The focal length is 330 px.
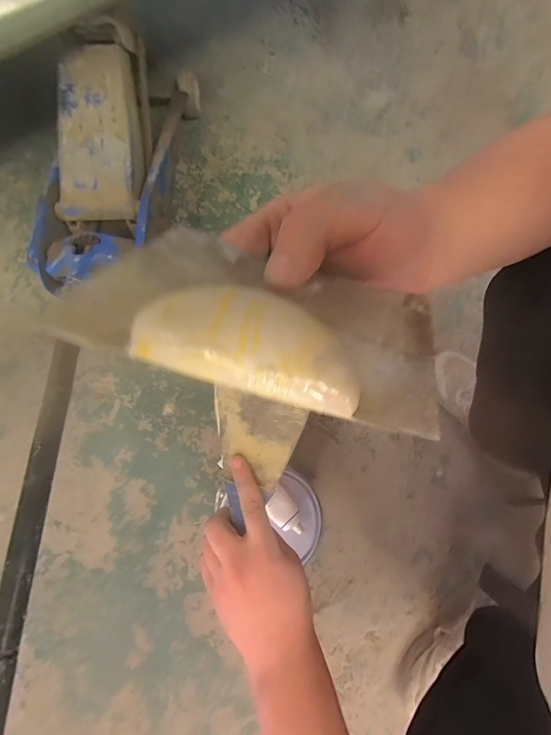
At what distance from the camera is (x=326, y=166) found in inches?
32.61

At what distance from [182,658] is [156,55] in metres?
1.419

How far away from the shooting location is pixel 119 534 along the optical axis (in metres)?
0.621

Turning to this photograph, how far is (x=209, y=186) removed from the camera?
0.784 meters

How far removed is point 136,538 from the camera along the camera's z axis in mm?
619

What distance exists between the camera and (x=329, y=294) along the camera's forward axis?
14.9cm

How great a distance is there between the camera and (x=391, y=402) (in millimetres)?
118

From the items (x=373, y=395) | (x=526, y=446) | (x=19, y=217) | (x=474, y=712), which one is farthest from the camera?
(x=19, y=217)

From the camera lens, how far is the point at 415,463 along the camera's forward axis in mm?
682

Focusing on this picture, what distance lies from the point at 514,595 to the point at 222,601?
0.354 m

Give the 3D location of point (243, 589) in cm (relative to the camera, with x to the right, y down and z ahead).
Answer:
(-2.6, 18.3, 27.3)

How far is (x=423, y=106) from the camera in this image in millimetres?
889

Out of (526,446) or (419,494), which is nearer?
(526,446)

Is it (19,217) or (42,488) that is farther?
(19,217)

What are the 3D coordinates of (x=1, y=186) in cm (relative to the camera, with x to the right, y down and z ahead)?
(-64.6, -42.6, 78.1)

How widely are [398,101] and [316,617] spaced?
4.009ft

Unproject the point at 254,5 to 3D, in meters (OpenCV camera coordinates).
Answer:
(-0.062, -1.056, 0.967)

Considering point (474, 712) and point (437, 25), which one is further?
point (437, 25)

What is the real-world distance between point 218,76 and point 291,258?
1047mm

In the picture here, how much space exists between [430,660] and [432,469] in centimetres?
31.5

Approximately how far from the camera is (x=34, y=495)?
1.336ft

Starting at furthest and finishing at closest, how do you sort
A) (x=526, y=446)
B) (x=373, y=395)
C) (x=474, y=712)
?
(x=526, y=446) → (x=474, y=712) → (x=373, y=395)

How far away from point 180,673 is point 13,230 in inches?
37.88
